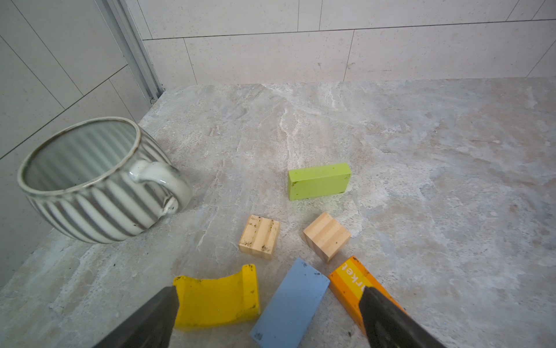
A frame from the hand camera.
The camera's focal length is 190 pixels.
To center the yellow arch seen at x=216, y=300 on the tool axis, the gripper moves 1in to the left and 2in down.
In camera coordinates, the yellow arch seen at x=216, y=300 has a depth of 6in.
